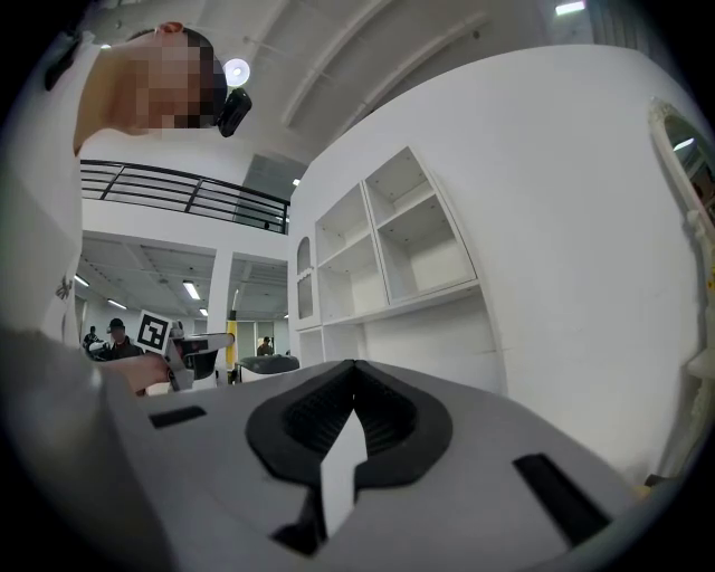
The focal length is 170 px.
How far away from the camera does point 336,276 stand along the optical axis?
0.99 m

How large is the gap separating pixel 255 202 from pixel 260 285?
1.80 m

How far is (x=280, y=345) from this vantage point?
20.785 feet

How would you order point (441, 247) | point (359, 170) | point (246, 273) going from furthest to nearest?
point (246, 273)
point (359, 170)
point (441, 247)

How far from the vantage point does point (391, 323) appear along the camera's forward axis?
867mm

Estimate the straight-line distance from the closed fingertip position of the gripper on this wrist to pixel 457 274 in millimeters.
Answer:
671

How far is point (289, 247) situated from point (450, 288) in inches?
89.54

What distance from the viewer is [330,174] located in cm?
163.5

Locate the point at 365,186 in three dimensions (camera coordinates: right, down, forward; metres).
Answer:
(0.044, -0.448, 0.737)

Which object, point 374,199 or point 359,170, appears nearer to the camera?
point 374,199

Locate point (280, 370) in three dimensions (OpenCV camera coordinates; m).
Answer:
(-0.621, 0.740, 1.220)

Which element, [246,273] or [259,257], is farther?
[246,273]

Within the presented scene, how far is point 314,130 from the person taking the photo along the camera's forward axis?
11.618ft

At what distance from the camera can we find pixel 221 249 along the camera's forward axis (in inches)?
70.11

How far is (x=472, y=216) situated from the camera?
596mm

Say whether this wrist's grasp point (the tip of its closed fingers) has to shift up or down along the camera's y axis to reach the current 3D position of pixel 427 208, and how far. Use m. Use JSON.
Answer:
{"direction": "up", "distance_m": 0.314}

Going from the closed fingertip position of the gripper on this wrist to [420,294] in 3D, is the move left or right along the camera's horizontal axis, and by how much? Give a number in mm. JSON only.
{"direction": "right", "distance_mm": 201}

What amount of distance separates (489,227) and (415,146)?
1.465 ft

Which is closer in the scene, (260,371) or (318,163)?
(260,371)

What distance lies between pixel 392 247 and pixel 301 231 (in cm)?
164.2

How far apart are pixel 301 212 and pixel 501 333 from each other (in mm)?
2350

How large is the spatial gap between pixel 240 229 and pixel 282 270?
1.14m

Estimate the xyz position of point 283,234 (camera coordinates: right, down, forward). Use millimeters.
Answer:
(-1191, -752, 2558)

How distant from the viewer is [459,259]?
0.62 metres

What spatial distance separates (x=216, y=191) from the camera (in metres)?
2.02

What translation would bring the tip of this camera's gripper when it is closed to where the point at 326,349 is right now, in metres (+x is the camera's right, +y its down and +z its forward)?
(-0.139, 0.283, 0.675)

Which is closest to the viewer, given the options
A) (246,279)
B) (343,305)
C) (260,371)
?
(343,305)
